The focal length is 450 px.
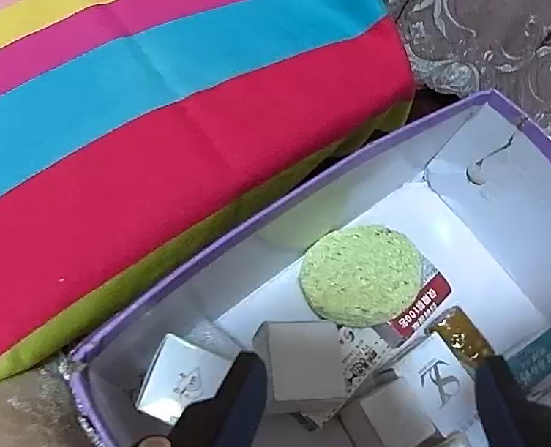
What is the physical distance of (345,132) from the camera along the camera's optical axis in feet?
0.845

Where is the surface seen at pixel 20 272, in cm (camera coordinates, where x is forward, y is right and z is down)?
(17.3, -11.2, 1.9)

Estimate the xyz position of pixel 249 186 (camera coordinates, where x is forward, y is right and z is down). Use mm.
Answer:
(222, -13, -18)

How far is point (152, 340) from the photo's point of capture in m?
0.203

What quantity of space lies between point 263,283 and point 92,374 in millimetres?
149

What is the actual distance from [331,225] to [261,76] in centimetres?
11.2

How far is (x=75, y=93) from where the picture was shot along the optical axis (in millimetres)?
221

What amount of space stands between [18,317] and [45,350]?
0.057ft

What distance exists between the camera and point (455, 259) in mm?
342

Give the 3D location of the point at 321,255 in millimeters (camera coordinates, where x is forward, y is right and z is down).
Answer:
(299, 30, 21)

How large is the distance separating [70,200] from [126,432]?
0.339 feet

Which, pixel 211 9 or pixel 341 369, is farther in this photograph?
pixel 211 9

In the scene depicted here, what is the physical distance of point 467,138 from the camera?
1.024ft

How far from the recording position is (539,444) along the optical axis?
0.229 ft

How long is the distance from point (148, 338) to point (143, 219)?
0.175 feet

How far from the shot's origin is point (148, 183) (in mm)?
205

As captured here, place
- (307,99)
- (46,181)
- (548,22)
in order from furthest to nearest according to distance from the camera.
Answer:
1. (548,22)
2. (307,99)
3. (46,181)

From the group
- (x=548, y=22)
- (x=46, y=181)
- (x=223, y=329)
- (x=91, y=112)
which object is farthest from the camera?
(x=548, y=22)

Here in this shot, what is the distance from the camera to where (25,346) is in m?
0.161

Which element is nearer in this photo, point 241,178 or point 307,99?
point 241,178

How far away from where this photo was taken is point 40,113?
0.211m

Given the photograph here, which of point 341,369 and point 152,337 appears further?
point 341,369

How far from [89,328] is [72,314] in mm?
12
